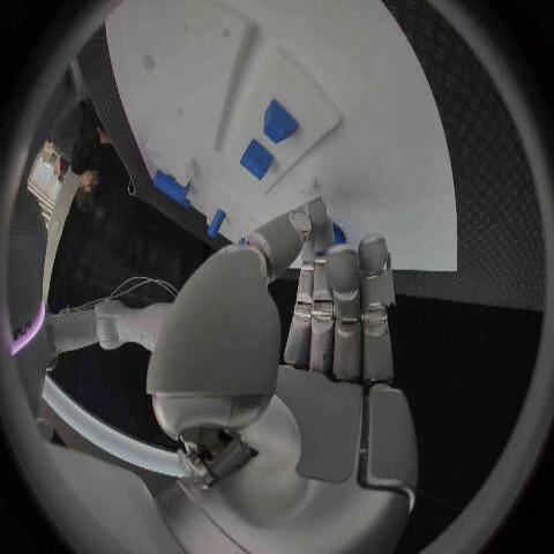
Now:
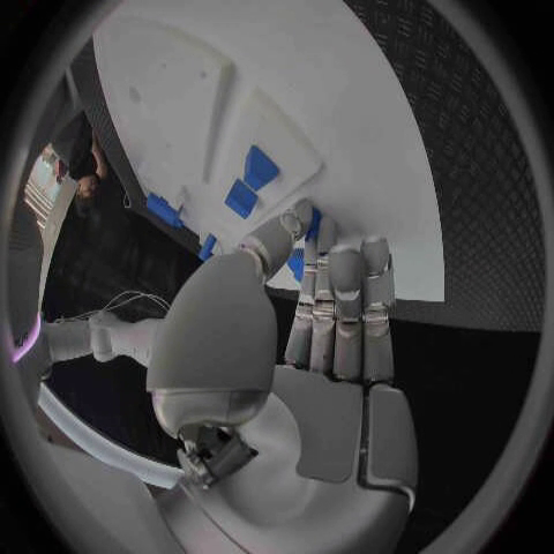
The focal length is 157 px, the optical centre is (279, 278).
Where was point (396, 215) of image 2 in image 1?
[412, 174]
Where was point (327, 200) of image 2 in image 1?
[344, 159]
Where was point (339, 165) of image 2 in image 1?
[357, 122]
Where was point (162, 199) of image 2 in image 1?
[169, 176]
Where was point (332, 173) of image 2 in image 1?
[350, 130]
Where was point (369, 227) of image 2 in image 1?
[385, 188]
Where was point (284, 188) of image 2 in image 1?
[302, 146]
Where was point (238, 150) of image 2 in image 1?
[256, 108]
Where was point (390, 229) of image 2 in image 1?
[406, 189]
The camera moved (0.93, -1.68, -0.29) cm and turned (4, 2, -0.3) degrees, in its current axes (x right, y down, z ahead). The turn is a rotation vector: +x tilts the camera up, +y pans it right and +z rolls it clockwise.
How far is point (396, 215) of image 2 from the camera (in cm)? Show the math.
Match in image 1: (412, 174)
Lens distortion: too large to triangulate
Depth by eye: about 8.5 cm
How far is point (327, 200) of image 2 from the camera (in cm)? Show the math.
Match in image 1: (344, 159)
Lens distortion: too large to triangulate
Depth by eye: about 10.5 cm
